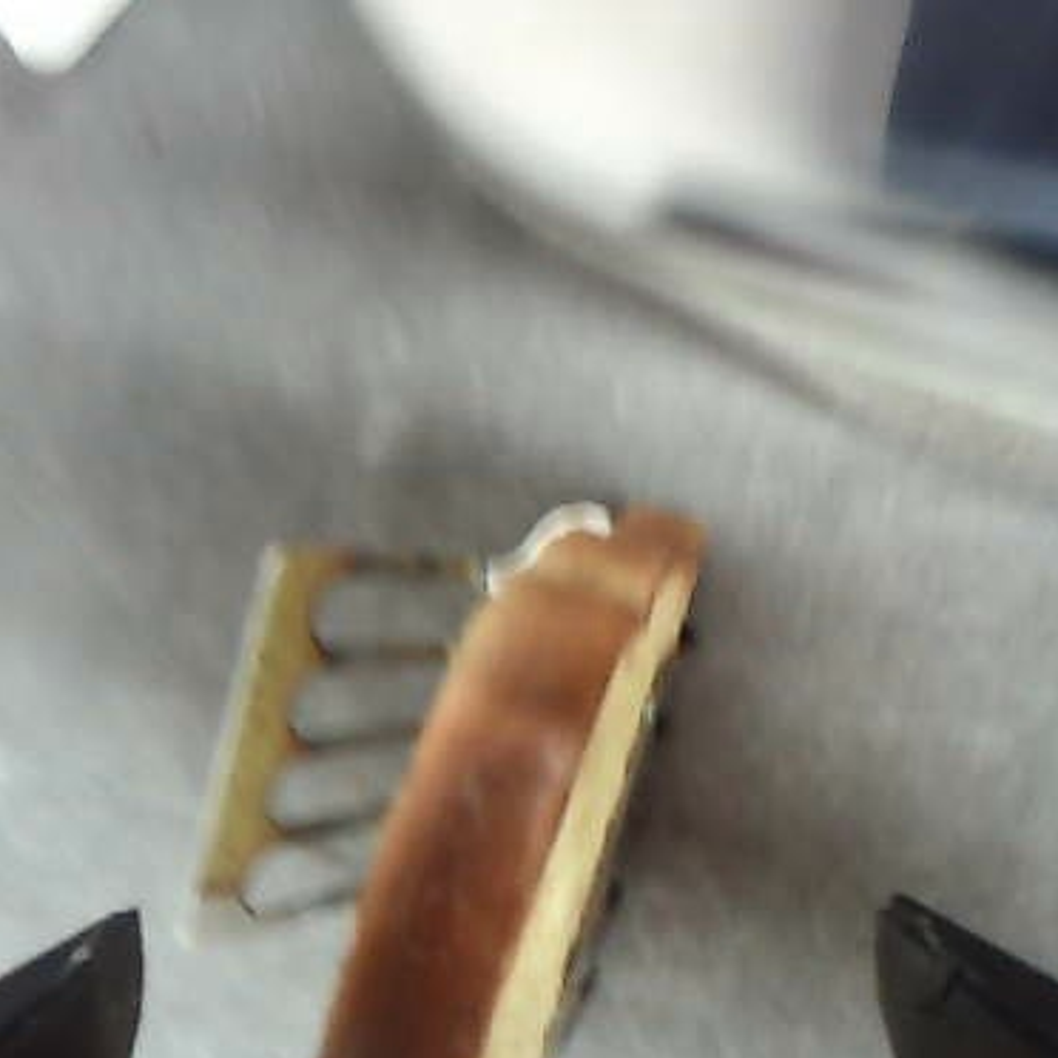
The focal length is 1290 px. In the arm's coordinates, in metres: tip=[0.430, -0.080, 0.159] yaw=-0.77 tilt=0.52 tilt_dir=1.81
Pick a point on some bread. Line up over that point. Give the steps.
Bread: at (479, 939)
Where the gripper would land: (528, 936)
Error right in the image ≈ -0.005 m
Error up in the image ≈ -0.001 m
Image right, in the arm's axes = (cos(yaw), sin(yaw)) = (cos(-0.77), sin(-0.77)) = (0.718, -0.696)
Image up, in the arm's axes = (-sin(yaw), cos(yaw)) = (0.696, 0.718)
Move = error right × image right + error up × image up = -0.005 × (0.718, -0.696) + (-0.001) × (0.696, 0.718) = (-0.004, 0.003) m
Target = tip + move = (0.430, -0.080) + (-0.004, 0.003) = (0.426, -0.077) m
Distance to move = √((-0.004)² + 0.003²) = 0.005 m
Lined up before moving (within 0.02 m)? 0.005 < 0.02, so yes
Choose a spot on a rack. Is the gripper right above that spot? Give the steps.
Rack: at (328, 746)
Where the gripper would land: (528, 936)
Error right in the image ≈ -0.108 m
Error up in the image ≈ -0.001 m
Image right, in the arm's axes = (cos(yaw), sin(yaw)) = (cos(-0.77), sin(-0.77)) = (0.718, -0.696)
Image up, in the arm's axes = (-sin(yaw), cos(yaw)) = (0.696, 0.718)
Move = error right × image right + error up × image up = -0.108 × (0.718, -0.696) + (-0.001) × (0.696, 0.718) = (-0.078, 0.074) m
Target = tip + move = (0.430, -0.080) + (-0.078, 0.074) = (0.352, -0.006) m
Distance to move = √((-0.078)² + 0.074²) = 0.108 m
Lined up (within 0.02 m)? 0.108 ≥ 0.02, so no
